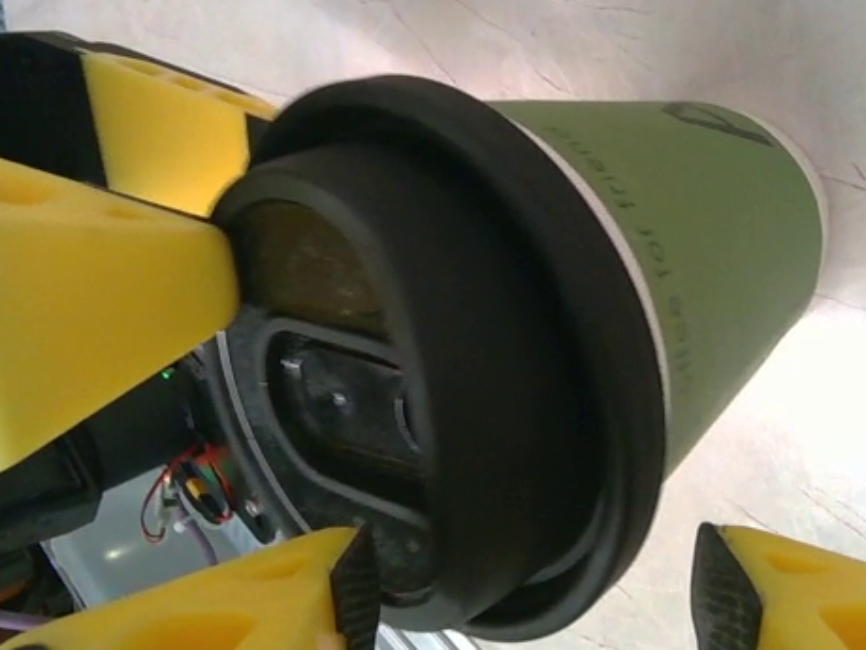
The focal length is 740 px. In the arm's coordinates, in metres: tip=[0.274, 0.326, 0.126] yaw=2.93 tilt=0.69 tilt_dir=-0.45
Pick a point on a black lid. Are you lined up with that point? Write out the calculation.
Black lid: pixel (477, 377)
Where the gripper would land, going straight down: (533, 564)
Gap right in the image ~ -0.005 m
Gap up in the image ~ 0.027 m
Image right, in the arm's axes = (cos(yaw), sin(yaw)) = (cos(2.93), sin(2.93)) = (-0.978, 0.210)
Image up, in the arm's axes = (-sin(yaw), cos(yaw)) = (-0.210, -0.978)
Move = gap right * image right + gap up * image up = -0.005 * (-0.978, 0.210) + 0.027 * (-0.210, -0.978) = (-0.001, -0.027) m
Goal = tip + move = (0.274, 0.326) + (-0.001, -0.027) = (0.273, 0.299) m
Length of the move = sqrt((-0.001)**2 + (-0.027)**2) = 0.027 m
Lined up (within 0.02 m)? 0.027 >= 0.02, so no
